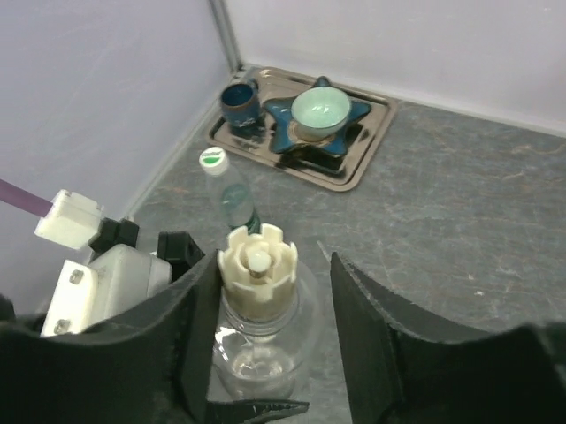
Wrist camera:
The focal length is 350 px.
Determine the additional camera distance of pixel column 57, row 94 over pixel column 386, row 408. No need to be exact. Tell me briefly.

Roughly 464 mm farther from the camera.

I'd like the distance from the camera to pixel column 408, row 43. No need to be exact. Tell me briefly.

That's 651 mm.

Which of pixel column 84, row 337 and pixel column 469, row 225 is at the front, depth-wise? Tell me briefly.

The nearer one is pixel column 84, row 337.

